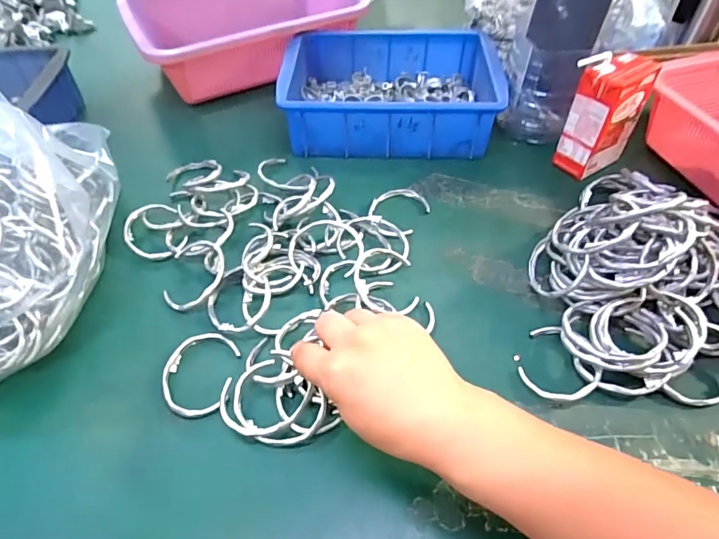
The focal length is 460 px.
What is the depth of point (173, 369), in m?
0.344
